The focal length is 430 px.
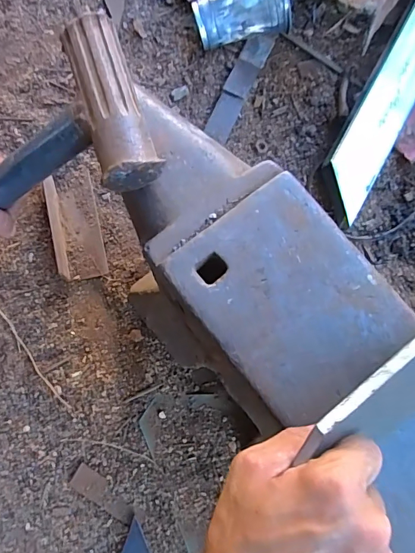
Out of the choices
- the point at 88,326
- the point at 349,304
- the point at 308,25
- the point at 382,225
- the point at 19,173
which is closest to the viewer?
the point at 349,304

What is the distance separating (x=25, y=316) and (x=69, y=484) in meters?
0.193

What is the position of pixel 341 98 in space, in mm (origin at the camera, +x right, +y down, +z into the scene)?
(173, -234, 588)

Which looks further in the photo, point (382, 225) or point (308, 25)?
point (308, 25)

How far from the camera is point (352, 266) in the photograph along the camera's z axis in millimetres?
342

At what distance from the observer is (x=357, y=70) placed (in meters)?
0.610

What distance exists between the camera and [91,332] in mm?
501

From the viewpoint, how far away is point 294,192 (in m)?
0.352

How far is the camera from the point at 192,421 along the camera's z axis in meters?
0.481

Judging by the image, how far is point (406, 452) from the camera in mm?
312

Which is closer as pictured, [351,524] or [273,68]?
[351,524]

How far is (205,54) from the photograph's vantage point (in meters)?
0.589

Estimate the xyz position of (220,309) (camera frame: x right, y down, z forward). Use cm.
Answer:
(0.8, 2.5, 32.3)

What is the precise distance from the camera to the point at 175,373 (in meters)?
0.491

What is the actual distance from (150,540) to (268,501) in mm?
301

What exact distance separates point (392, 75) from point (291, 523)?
530 millimetres

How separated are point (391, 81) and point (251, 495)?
1.695 feet

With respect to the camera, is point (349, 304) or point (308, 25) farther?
point (308, 25)

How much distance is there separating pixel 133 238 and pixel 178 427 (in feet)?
0.757

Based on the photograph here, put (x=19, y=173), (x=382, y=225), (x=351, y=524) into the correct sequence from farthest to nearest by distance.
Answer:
(x=382, y=225), (x=19, y=173), (x=351, y=524)

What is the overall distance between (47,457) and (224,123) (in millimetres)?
460

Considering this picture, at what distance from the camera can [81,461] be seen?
0.455 meters

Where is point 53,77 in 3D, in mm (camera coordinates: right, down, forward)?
(-208, -264, 568)
